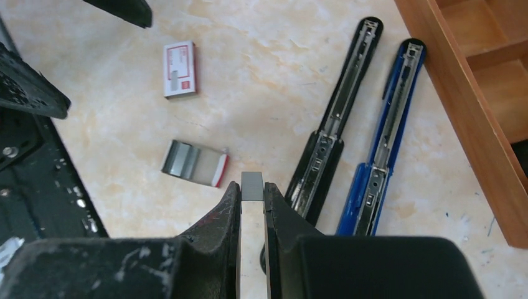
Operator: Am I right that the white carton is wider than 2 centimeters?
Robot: Yes.
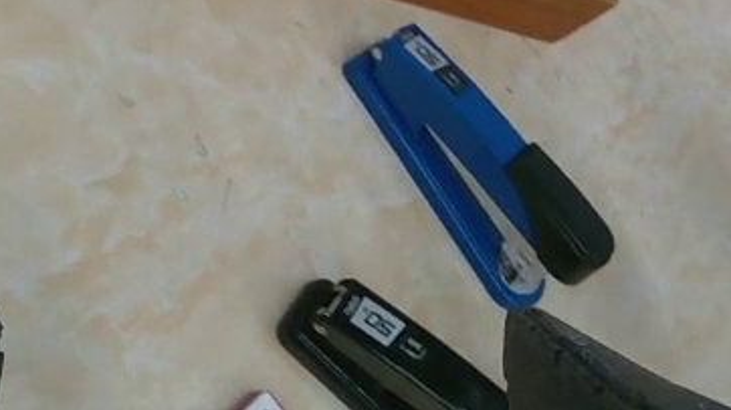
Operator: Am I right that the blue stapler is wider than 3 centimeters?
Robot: Yes.
